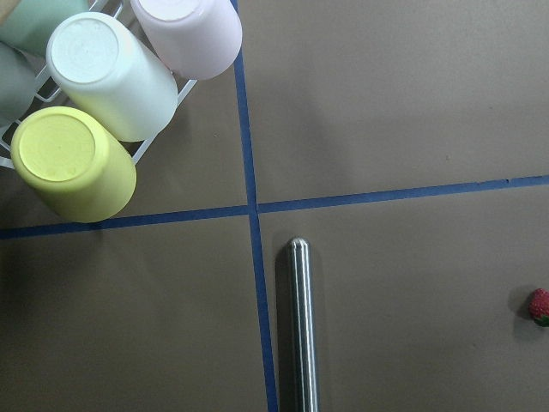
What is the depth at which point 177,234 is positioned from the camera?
402mm

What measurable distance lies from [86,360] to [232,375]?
144 millimetres

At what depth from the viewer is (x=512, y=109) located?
1.374 ft

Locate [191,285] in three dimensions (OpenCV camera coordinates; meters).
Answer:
(-0.083, 0.077, 0.398)

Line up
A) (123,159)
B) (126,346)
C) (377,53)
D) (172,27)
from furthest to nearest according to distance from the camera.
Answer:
(377,53) > (126,346) > (123,159) > (172,27)

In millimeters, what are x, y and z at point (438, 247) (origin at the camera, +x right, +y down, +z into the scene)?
(167, 40, 406)

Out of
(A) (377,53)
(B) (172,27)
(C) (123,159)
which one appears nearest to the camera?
(B) (172,27)

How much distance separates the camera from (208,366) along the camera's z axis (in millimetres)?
392

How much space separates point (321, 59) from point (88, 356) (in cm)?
38.1

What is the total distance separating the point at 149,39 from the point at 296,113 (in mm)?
168

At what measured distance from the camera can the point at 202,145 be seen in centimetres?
41.0

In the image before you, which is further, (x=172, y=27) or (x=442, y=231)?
(x=442, y=231)

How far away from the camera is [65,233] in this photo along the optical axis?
399mm

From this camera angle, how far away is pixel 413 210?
0.408m

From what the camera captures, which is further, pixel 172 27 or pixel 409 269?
pixel 409 269

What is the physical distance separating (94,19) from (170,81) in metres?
0.074

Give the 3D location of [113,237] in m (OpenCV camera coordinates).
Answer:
(-0.162, 0.029, 0.400)

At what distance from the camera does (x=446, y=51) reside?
422 mm

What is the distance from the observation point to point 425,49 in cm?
42.2

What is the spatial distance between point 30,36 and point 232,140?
7.49 inches

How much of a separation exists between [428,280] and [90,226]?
0.344 m

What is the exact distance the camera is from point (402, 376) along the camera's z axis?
1.295 ft
